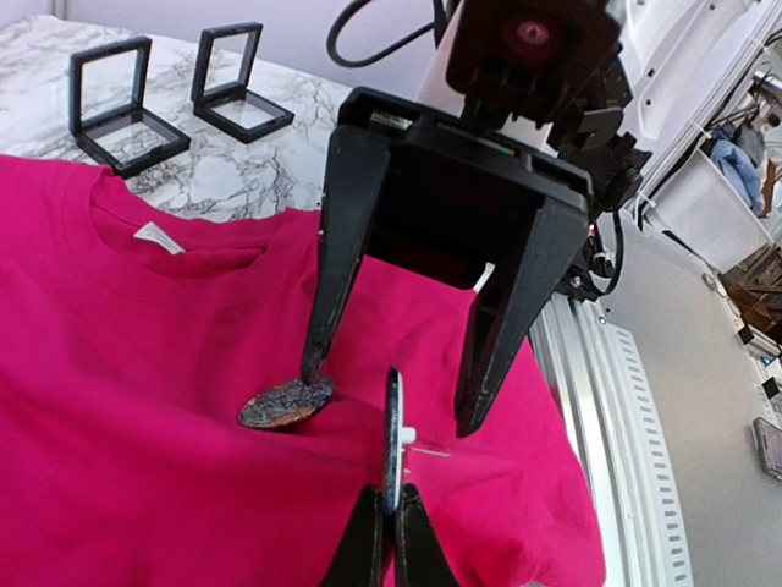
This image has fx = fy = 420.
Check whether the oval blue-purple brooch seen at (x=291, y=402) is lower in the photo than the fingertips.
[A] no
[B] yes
A
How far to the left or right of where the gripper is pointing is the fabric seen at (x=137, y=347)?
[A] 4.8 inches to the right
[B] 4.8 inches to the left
B
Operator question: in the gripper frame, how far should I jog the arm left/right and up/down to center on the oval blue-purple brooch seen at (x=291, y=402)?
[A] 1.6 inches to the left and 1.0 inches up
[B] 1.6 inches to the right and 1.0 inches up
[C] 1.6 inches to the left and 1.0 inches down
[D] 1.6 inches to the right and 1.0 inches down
C
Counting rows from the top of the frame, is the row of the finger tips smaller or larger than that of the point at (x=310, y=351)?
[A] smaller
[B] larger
B
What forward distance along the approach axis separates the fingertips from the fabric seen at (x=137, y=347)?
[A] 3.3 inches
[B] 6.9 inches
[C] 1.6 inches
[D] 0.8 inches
A
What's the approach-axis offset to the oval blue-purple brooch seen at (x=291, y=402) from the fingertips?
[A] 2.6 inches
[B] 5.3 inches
A
